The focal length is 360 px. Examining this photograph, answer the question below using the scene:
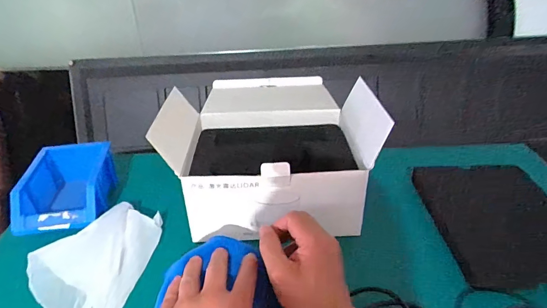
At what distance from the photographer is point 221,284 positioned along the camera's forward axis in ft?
1.193

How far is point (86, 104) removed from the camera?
99.2 cm

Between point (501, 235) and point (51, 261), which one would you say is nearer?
point (51, 261)

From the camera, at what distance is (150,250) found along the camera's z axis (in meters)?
0.535

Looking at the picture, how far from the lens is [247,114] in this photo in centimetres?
68.8

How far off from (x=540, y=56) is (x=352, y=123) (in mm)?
688

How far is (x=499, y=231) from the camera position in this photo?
0.608 meters

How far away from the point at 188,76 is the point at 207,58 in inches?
2.92

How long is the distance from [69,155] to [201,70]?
1.540 feet

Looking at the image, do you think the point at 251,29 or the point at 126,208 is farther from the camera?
the point at 251,29

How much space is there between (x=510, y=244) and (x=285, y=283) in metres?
0.419

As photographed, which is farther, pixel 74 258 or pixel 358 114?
pixel 358 114

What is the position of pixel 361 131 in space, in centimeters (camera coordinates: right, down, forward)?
(13.8, -3.6, 57.2)

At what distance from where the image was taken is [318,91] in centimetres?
80.5

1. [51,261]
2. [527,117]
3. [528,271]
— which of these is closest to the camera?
[51,261]

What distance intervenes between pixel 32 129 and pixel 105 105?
0.461 metres

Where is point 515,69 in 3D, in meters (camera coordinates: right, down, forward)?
(0.609, -0.213, 0.917)

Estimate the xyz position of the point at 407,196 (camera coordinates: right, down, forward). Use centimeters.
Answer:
(24.3, 7.8, 66.0)

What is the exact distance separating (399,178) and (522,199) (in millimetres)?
198

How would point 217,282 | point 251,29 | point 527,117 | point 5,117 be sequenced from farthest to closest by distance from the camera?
point 251,29
point 5,117
point 527,117
point 217,282

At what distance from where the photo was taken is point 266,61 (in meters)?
1.056

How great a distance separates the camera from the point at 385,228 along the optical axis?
672mm

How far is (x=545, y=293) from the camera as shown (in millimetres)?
481
